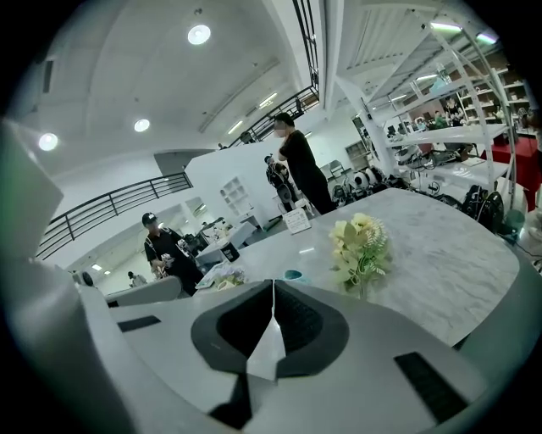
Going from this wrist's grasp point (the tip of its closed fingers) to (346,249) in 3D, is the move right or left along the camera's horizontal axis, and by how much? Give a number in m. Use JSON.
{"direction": "right", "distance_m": 0.168}

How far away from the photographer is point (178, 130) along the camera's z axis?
398.9cm

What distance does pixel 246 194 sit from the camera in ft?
12.895

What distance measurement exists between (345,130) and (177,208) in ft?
22.424

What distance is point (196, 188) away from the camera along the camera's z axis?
4.310 m

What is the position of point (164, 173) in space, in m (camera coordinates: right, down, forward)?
(-4.127, -1.724, 3.804)

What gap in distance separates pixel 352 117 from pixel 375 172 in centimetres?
336.6

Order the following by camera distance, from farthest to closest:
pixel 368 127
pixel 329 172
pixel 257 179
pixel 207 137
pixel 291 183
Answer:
pixel 207 137 → pixel 329 172 → pixel 257 179 → pixel 291 183 → pixel 368 127

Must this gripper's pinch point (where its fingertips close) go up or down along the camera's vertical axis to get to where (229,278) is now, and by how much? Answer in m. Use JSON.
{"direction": "down", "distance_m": 0.173}

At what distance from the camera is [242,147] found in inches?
142.25

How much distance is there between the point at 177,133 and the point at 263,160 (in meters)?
4.201

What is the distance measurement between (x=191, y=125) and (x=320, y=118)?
5277 millimetres

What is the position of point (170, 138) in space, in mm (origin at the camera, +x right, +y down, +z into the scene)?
(-4159, -3234, 3796)

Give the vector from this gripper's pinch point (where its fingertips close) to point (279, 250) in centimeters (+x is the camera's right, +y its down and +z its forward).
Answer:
(3.0, 9.8, 49.4)

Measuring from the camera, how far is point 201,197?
4339 mm

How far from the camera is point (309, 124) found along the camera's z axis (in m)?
3.843

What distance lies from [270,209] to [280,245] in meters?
3.294

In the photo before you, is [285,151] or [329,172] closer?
[285,151]

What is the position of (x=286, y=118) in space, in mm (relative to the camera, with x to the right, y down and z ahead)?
(129, -1039, 1116)

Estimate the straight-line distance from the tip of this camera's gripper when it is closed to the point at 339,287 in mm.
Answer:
247

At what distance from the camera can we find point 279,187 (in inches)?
119.77

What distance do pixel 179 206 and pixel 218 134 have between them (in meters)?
3.832

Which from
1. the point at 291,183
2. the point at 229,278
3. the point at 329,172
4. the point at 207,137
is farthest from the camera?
the point at 207,137

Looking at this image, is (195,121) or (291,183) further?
(195,121)

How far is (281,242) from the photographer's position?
2.169 ft

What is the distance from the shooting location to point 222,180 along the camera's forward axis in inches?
156.50

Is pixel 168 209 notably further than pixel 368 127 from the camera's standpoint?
Yes
